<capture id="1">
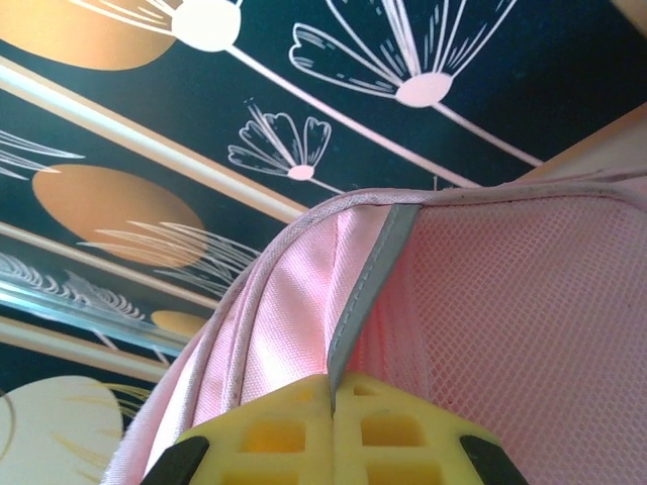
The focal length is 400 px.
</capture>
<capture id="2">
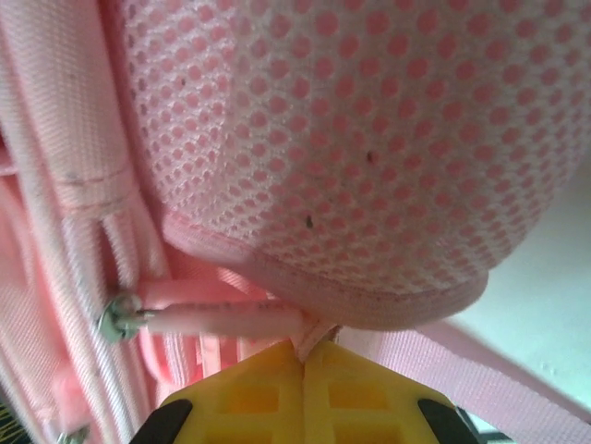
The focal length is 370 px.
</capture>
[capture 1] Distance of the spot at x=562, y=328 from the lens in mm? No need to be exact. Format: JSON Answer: {"answer_mm": 133}
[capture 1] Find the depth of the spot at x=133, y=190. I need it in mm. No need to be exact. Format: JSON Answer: {"answer_mm": 478}
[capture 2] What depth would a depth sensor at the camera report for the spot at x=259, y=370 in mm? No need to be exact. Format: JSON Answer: {"answer_mm": 74}
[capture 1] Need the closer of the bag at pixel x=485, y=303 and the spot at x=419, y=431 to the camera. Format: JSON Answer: {"answer": "spot at x=419, y=431"}
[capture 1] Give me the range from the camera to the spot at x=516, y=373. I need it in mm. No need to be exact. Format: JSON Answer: {"answer_mm": 126}
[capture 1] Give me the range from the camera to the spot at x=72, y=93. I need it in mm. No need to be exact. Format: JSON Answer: {"answer_mm": 366}
